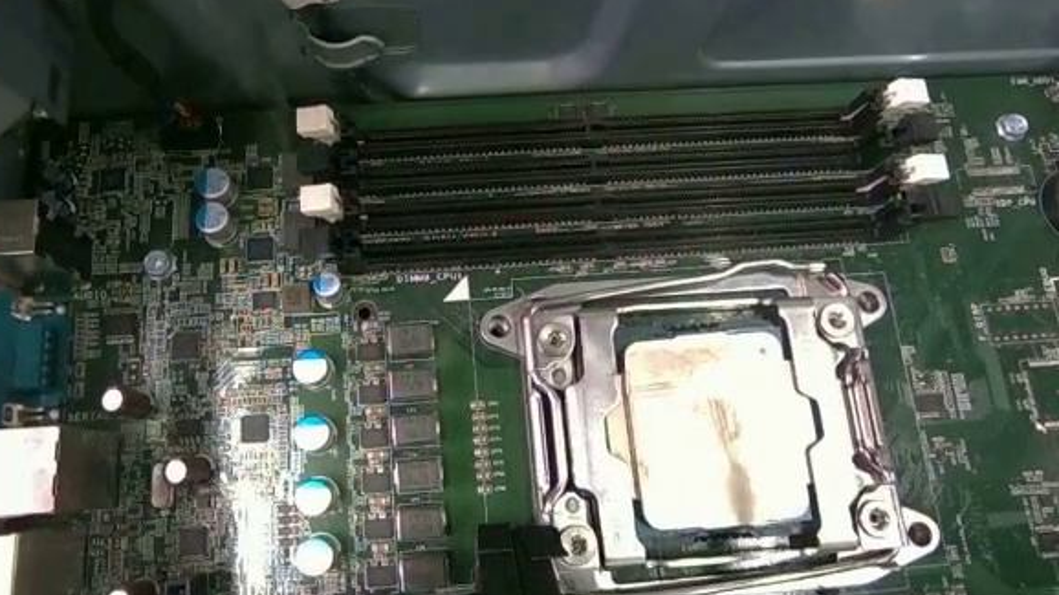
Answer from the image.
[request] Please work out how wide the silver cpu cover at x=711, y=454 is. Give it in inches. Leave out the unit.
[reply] 3.3
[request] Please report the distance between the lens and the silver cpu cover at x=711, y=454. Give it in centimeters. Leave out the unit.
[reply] 16.4
